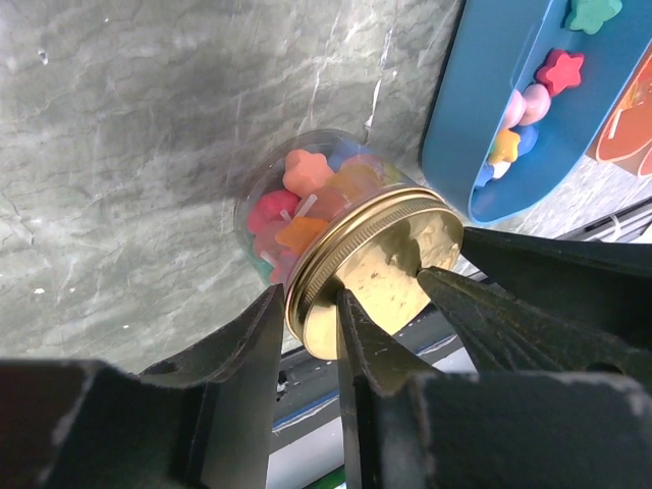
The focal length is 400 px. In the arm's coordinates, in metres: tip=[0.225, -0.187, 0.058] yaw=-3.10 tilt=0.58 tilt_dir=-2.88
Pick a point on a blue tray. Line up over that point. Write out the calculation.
Blue tray: at (505, 38)
Spot straight below the gripper: (308, 294)
Error right in the picture: about 0.106 m
Error up in the picture: about 0.069 m
Picture right, in the arm's axes = (cos(yaw), sin(yaw)) = (cos(-3.10), sin(-3.10)) = (-0.999, -0.042)
Picture up, in the arm's axes = (-sin(yaw), cos(yaw)) = (0.042, -0.999)
Move = error right * picture right + error up * picture up = 0.106 * (-0.999, -0.042) + 0.069 * (0.042, -0.999) = (-0.103, -0.073) m
Target = tip + move = (0.225, -0.187) + (-0.103, -0.073) = (0.122, -0.260) m
Distance to move = sqrt((-0.103)^2 + (-0.073)^2) = 0.126 m
Lined up to begin with (within 0.02 m)? 0.126 >= 0.02, so no
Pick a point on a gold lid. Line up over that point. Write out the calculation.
Gold lid: at (403, 231)
Spot straight below the gripper: (308, 294)
Error right in the picture: about 0.037 m
Error up in the picture: about 0.019 m
Picture right, in the arm's axes = (cos(yaw), sin(yaw)) = (cos(-3.10), sin(-3.10)) = (-0.999, -0.042)
Picture up, in the arm's axes = (-sin(yaw), cos(yaw)) = (0.042, -0.999)
Move = error right * picture right + error up * picture up = 0.037 * (-0.999, -0.042) + 0.019 * (0.042, -0.999) = (-0.036, -0.021) m
Target = tip + move = (0.225, -0.187) + (-0.036, -0.021) = (0.189, -0.208) m
Distance to move = sqrt((-0.036)^2 + (-0.021)^2) = 0.042 m
Lined up to begin with (within 0.02 m)? 0.042 >= 0.02, so no
